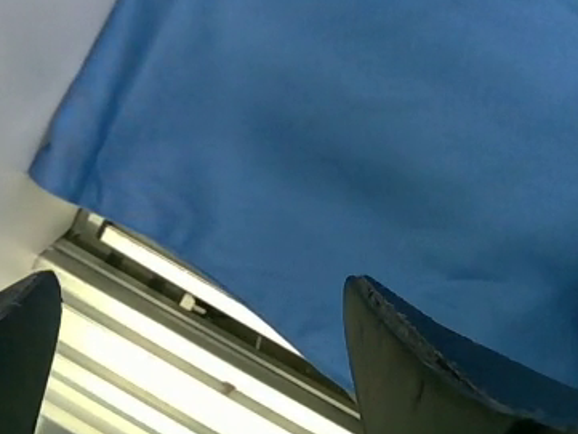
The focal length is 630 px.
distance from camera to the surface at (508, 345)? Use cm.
28.9
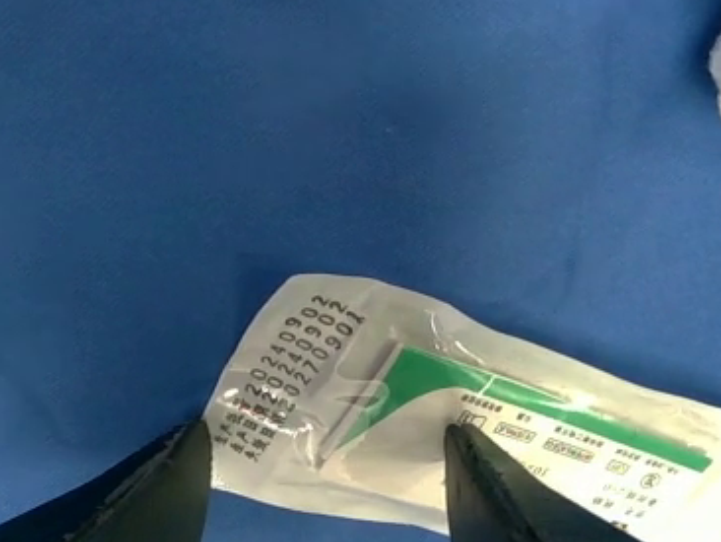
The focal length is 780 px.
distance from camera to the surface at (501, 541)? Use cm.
9.5
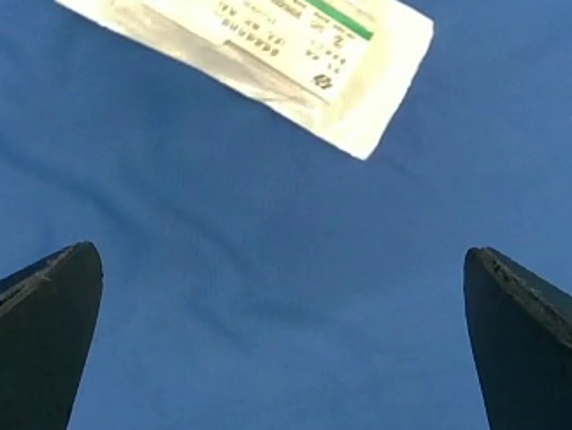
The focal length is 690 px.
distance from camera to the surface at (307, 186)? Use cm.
28.0
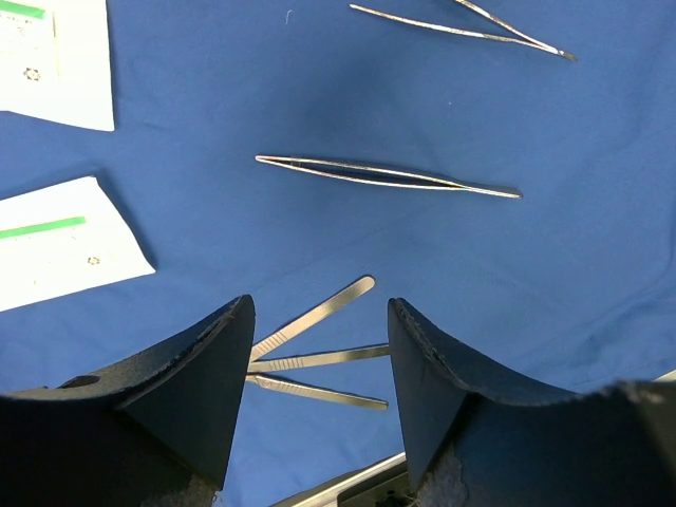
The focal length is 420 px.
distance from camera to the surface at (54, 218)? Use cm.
20.4
